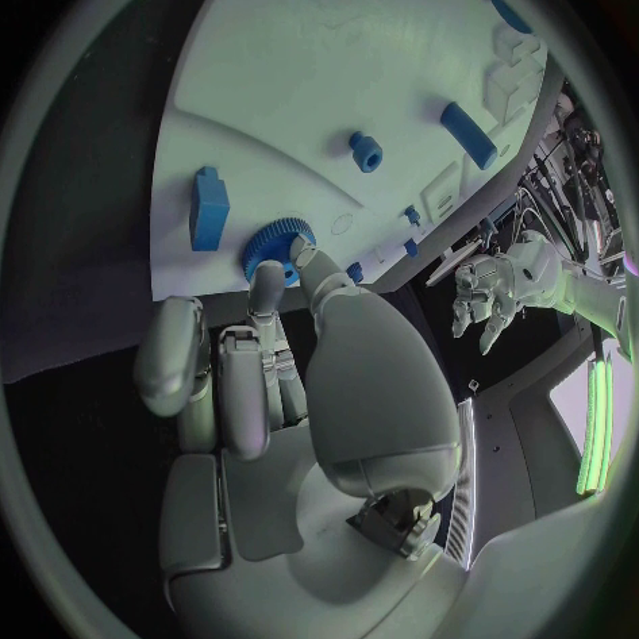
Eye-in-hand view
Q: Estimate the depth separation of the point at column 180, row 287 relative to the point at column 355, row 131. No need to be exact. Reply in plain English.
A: Relative to the point at column 355, row 131, the point at column 180, row 287 is further back by 0.04 meters.
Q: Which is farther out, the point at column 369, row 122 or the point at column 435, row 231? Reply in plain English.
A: In this photo, of the point at column 369, row 122 and the point at column 435, row 231, the more distant one is the point at column 435, row 231.
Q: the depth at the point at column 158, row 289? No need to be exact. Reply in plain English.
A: The picture puts the point at column 158, row 289 at a depth of 0.10 meters.
